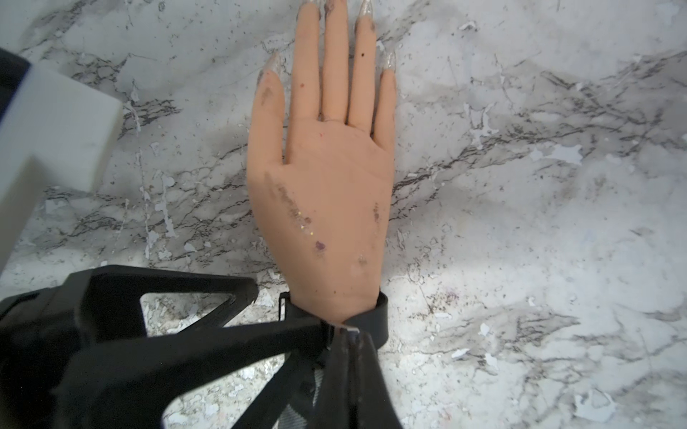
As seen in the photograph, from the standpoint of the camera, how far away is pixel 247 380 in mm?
171

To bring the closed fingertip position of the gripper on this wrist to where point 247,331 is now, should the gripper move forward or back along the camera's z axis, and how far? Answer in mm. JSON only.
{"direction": "back", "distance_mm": 18}

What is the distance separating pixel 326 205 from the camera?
0.122 meters

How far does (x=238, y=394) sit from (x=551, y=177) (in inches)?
10.15

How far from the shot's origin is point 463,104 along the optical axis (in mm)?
165

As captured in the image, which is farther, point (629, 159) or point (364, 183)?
point (629, 159)

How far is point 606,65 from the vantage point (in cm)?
15.9

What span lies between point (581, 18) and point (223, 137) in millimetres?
259

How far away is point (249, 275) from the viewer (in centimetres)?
17.3

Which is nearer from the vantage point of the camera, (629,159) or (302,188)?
(302,188)

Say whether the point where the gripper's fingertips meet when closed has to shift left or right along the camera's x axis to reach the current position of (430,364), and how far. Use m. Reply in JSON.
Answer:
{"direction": "right", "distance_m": 0.057}

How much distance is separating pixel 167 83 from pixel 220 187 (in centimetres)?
8.5

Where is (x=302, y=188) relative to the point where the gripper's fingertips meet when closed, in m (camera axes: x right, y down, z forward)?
(-0.022, -0.062, 0.025)

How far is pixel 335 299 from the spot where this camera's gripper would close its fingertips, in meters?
0.025

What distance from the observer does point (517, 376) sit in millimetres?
159

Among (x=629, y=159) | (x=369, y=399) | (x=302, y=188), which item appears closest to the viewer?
(x=369, y=399)

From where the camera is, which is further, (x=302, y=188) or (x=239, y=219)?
(x=239, y=219)

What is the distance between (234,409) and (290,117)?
191mm

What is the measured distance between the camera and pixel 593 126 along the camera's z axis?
0.159m

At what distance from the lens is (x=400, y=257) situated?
0.544ft

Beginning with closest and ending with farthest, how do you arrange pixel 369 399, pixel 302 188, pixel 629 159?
pixel 369 399
pixel 302 188
pixel 629 159

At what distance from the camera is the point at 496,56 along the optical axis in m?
0.164

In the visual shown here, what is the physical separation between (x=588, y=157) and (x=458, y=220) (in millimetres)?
93

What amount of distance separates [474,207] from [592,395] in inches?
5.34

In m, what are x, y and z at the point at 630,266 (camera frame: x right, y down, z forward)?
(0.185, 0.032, 0.156)

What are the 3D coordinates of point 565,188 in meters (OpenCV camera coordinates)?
(0.146, -0.015, 0.159)

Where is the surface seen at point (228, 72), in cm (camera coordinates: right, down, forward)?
(-8.6, -9.6, 17.7)
